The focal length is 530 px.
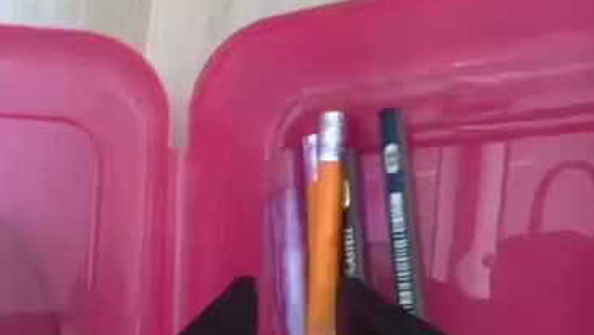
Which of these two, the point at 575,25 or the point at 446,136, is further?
the point at 446,136

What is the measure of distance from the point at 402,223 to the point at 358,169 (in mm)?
21

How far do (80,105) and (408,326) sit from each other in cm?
10.8

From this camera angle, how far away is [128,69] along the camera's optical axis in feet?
0.459

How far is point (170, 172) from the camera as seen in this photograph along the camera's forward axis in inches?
5.57

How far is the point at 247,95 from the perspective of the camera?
148 mm

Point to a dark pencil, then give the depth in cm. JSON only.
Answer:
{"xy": [397, 223], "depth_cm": 14.2}

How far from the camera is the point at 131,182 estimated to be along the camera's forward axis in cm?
14.4

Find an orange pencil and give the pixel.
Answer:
(327, 296)

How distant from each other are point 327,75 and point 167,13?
76 mm

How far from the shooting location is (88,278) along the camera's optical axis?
0.150m

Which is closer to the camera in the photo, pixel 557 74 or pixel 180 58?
pixel 557 74

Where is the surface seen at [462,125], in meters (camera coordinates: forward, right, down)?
(0.150, 0.045, -0.011)

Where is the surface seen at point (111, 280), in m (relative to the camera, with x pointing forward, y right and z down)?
(0.146, -0.053, 0.032)

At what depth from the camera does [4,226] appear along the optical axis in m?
0.157

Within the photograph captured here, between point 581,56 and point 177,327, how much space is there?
0.122 m

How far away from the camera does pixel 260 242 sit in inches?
6.04

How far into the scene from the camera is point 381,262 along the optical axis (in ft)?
0.489

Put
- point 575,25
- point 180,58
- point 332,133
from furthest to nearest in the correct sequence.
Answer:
point 180,58, point 332,133, point 575,25
